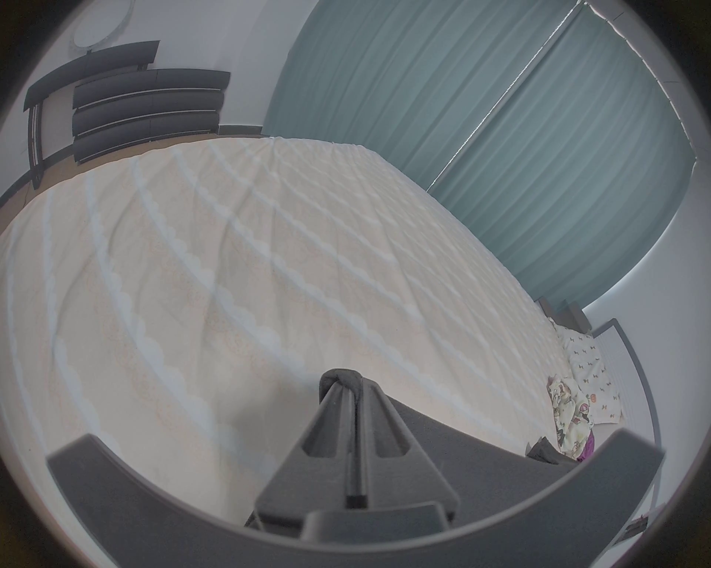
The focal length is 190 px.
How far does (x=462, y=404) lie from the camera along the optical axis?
21.2 cm

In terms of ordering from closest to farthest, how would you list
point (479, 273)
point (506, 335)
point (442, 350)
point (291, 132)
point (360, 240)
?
point (442, 350) → point (360, 240) → point (506, 335) → point (479, 273) → point (291, 132)

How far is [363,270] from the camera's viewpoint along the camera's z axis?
0.272 meters

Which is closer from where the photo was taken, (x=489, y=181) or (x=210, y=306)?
(x=210, y=306)

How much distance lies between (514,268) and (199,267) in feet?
5.704

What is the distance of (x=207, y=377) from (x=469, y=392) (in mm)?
311

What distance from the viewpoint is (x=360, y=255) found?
290mm

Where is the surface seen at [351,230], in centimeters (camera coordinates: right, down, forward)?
(-0.6, -9.3, 32.5)

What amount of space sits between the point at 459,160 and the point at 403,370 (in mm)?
1391

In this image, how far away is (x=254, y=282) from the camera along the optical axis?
180 mm

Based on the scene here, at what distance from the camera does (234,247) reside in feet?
0.631

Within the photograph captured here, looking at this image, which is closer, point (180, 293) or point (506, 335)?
point (180, 293)

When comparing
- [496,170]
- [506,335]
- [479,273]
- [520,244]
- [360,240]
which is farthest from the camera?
[520,244]

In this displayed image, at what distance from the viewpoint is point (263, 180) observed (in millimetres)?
296

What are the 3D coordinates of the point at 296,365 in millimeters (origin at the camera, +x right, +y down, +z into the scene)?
(-50, 70, 153)

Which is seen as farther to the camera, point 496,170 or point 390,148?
point 390,148

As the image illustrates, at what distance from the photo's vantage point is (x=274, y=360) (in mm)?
146

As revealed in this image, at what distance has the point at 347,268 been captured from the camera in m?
0.259

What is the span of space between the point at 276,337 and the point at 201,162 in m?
0.329

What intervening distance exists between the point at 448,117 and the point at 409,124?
0.268m

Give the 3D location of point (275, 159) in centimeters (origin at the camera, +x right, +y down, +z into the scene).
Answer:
(-17.7, -27.8, 36.2)

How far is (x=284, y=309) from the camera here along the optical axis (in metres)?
0.179

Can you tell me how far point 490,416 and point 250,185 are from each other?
1.749 ft
